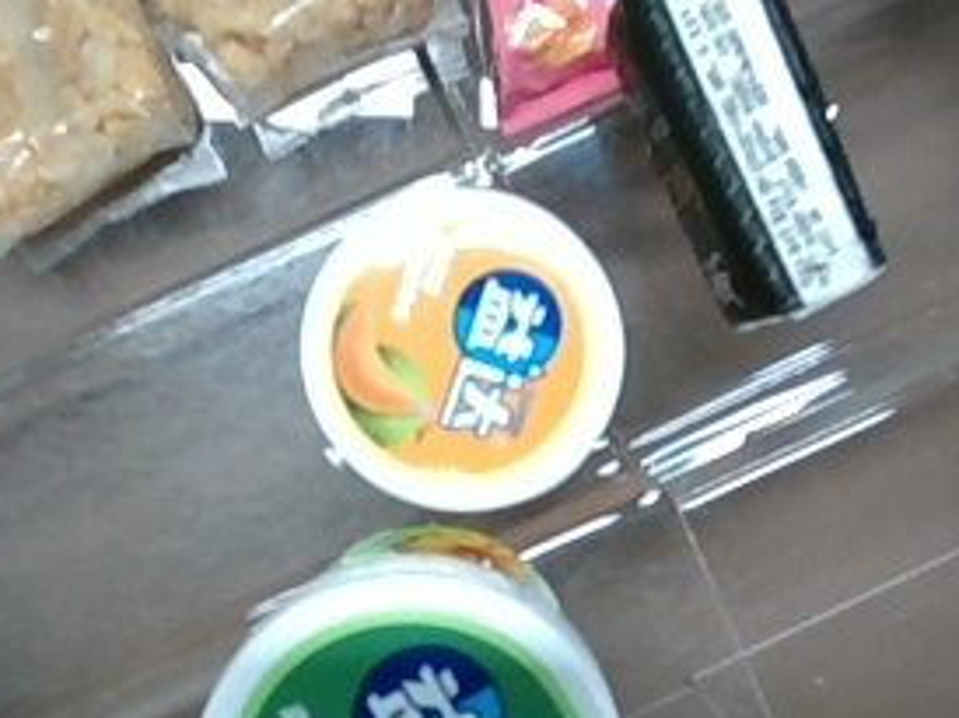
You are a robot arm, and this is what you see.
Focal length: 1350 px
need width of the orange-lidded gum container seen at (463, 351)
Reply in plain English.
Just about 53 millimeters.

